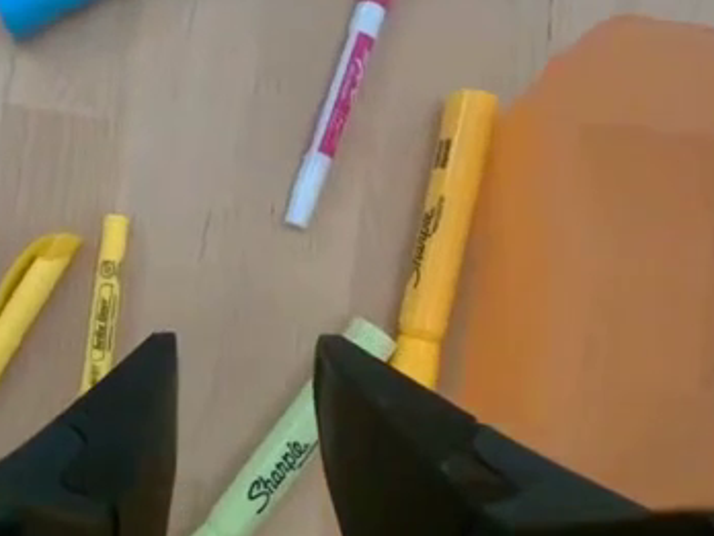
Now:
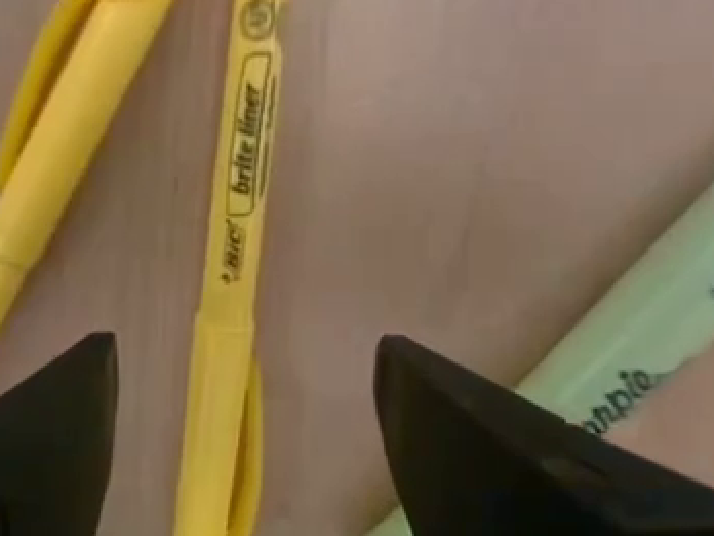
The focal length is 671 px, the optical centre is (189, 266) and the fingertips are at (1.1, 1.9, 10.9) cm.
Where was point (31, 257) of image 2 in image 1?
out of view
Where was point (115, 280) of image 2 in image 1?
[35, 395]
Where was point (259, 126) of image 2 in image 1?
[107, 317]
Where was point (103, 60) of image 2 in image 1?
[35, 285]
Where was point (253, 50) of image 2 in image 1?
[105, 282]
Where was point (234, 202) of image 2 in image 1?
[95, 353]
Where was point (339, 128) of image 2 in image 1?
[148, 320]
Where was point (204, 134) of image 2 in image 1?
[81, 321]
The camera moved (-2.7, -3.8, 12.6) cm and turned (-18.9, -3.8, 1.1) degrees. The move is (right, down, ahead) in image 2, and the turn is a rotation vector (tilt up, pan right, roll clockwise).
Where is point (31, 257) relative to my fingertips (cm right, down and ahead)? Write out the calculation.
In image 1: out of view, so can't triangulate
Depth ≈ 12.4 cm
Right of the camera = (x - centre x) * depth / focal length = (31 - 189) * 12.4 / 671 = -2.9 cm
Down from the camera = (y - centre y) * depth / focal length = (257 - 266) * 12.4 / 671 = -0.2 cm
Offset = (right, down, depth) - fingertips = (-2.9, -0.2, 12.4) - (1.1, 1.9, 10.9) = (-4.0, -2.1, 1.5) cm
Between the fingers? no
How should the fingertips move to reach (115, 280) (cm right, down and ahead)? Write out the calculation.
In image 1: (35, 395)
Lens distortion: small
Without the rotation = (35, 395) rotated by (18.9, 3.8, -1.1) degrees = (83, 174)
Parallax in y = 174 - 280 = -106 px
Pixels from centre = 174 - 266 = -92 px
Depth = (focal length * move down - pixels from centre * move ahead) / parallax = (671 * (-3.8) - (-92) * 12.6) / (-106) = (-2549.8 - (-1159.2)) / (-106) = -1390.6 / (-106) = 13.1 cm
Right of the camera = (x - centre x) * depth / focal length = (115 - 189) * 13.1 / 671 = -1.4 cm
Down from the camera = (y - centre y) * depth / focal length = (280 - 266) * 13.1 / 671 = 0.3 cm
Offset = (right, down, depth) - fingertips = (-1.4, 0.3, 13.1) - (1.1, 1.9, 10.9) = (-2.5, -1.6, 2.2) cm
Between the fingers? no
